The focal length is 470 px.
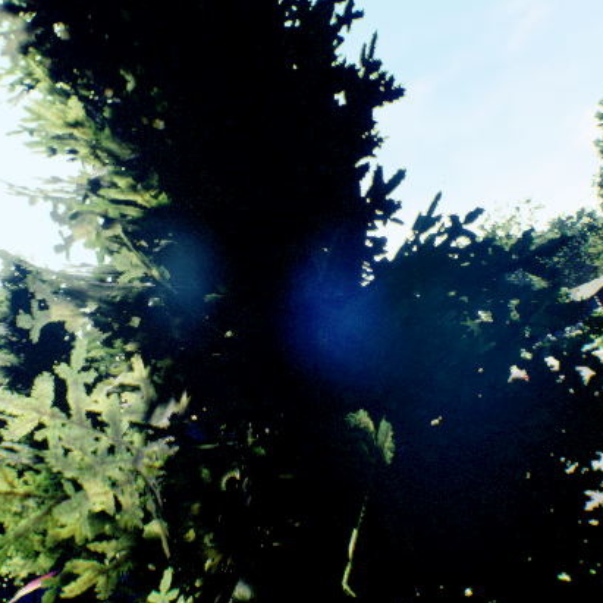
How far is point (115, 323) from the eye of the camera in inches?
205

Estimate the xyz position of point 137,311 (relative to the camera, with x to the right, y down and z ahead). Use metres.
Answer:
(-1.67, 0.10, 4.58)

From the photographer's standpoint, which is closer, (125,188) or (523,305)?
(523,305)

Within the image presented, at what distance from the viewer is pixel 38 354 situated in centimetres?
2080

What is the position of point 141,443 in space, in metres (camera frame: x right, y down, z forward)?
(-1.40, 1.23, 3.97)

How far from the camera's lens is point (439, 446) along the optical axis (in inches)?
151

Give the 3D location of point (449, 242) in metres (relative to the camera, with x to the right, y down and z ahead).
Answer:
(1.48, -0.60, 4.99)

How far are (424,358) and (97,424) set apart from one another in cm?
2139

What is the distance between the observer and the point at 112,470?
12.2 ft

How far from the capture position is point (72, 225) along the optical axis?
6705mm

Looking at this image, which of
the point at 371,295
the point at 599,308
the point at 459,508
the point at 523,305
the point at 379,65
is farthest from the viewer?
the point at 599,308

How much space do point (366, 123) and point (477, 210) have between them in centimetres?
139

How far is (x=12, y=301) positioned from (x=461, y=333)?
74.9 ft

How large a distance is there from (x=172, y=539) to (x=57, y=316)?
9.17ft

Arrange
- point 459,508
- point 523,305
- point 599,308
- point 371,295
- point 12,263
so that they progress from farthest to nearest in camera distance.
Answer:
point 599,308, point 12,263, point 371,295, point 459,508, point 523,305

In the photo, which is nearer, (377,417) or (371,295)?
(377,417)

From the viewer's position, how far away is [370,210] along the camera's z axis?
5.20 m

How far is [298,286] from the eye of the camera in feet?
13.9

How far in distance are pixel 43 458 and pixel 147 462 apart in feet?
63.4

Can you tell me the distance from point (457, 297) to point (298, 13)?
395cm

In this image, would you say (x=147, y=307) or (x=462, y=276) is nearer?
(x=147, y=307)

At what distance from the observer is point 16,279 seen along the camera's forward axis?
21.7 metres

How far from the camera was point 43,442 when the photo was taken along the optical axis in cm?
2005
